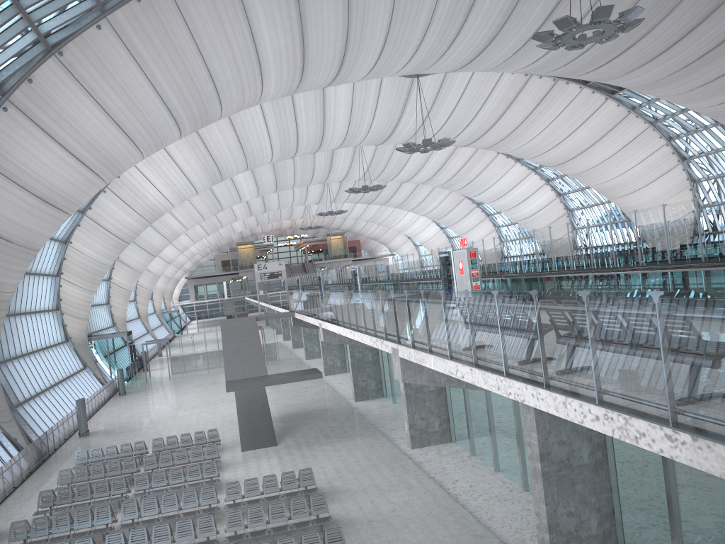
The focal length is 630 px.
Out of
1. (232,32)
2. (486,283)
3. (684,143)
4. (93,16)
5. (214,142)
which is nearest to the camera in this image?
(486,283)

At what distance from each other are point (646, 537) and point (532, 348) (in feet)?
26.3

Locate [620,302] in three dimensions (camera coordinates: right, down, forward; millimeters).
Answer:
(2160, 252, 5256)

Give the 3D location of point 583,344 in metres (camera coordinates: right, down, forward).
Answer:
(2.07, 0.68, 5.89)

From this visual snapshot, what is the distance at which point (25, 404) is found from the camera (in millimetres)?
30635

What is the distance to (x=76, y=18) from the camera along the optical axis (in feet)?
68.5

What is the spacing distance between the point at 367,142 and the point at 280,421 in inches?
1079

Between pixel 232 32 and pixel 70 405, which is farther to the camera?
pixel 70 405

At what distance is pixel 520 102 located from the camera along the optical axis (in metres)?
46.3

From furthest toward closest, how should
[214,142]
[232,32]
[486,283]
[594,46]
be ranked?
[214,142], [594,46], [232,32], [486,283]

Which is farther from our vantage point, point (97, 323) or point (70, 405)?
point (97, 323)

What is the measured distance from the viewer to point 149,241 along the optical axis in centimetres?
6059

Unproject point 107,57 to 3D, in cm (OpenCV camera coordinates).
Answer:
(-919, -771, 2261)

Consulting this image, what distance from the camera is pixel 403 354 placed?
1213cm

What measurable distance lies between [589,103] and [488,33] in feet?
65.3

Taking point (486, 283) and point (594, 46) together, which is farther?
point (594, 46)

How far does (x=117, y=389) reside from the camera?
46.3 metres

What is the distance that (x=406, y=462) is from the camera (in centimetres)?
2105

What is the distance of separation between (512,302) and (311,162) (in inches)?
2224

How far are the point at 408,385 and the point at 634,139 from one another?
35.7 meters

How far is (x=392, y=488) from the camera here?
18.7 m

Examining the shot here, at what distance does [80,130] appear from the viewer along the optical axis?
24321 millimetres

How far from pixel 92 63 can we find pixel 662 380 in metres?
22.9
